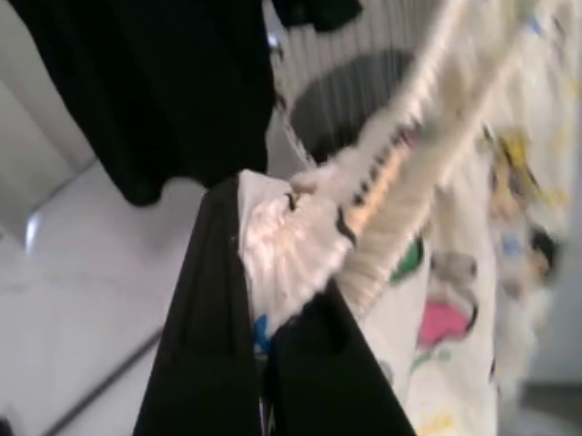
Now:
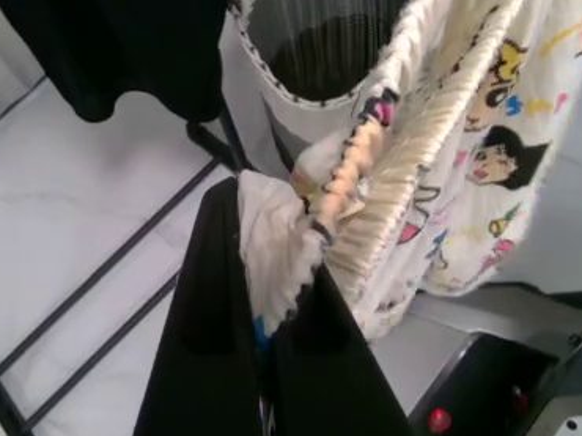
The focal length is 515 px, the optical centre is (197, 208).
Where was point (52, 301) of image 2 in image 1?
[87, 384]
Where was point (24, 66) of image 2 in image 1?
[74, 154]
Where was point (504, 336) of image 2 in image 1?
out of view
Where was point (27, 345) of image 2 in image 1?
[59, 429]
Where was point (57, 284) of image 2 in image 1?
[93, 366]
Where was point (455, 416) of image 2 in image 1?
out of view
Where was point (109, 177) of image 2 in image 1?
[149, 260]
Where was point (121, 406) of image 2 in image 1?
out of view
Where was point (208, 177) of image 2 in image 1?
hidden
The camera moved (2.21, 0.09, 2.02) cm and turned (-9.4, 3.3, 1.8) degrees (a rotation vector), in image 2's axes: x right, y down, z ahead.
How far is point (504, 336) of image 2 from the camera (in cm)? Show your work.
Same point in image 1: out of view, so can't triangulate
Depth by eye ≈ 65.2 cm
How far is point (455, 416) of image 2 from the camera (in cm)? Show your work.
Same point in image 1: out of view, so can't triangulate
Depth by eye ≈ 62.8 cm
